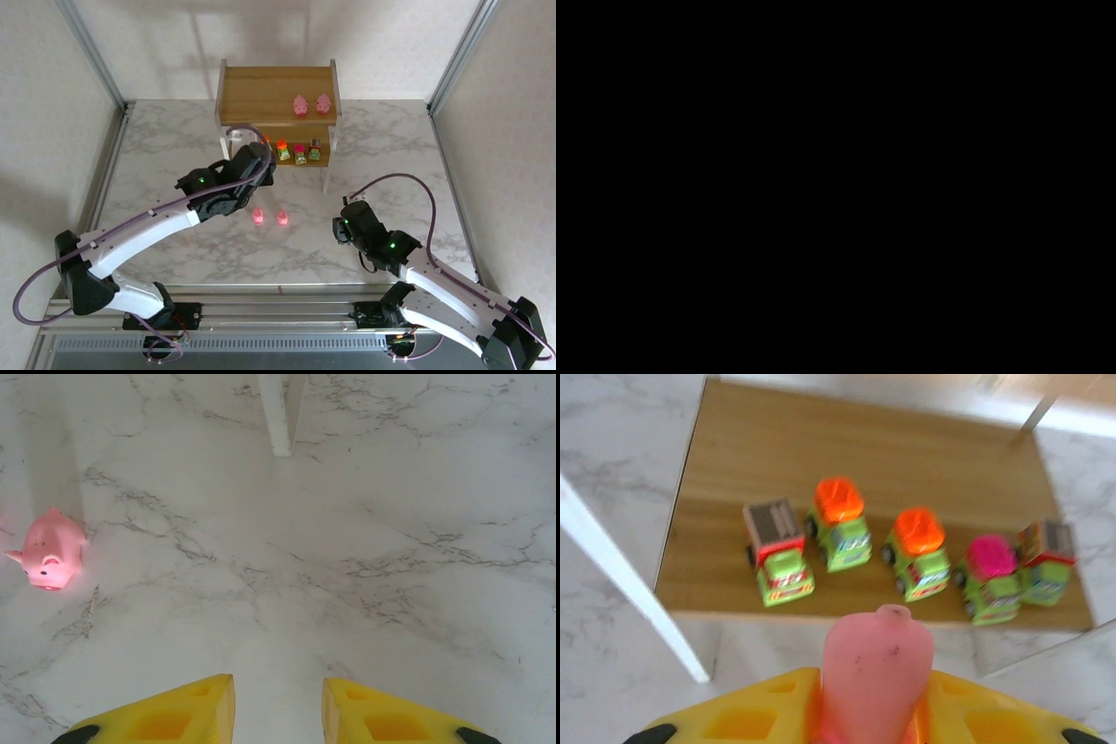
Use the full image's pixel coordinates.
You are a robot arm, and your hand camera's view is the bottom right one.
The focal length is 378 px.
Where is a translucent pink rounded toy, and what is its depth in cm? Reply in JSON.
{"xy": [876, 646], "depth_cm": 8.1}
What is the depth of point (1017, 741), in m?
0.07
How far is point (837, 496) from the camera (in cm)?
22.5
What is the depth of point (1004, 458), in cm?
32.7
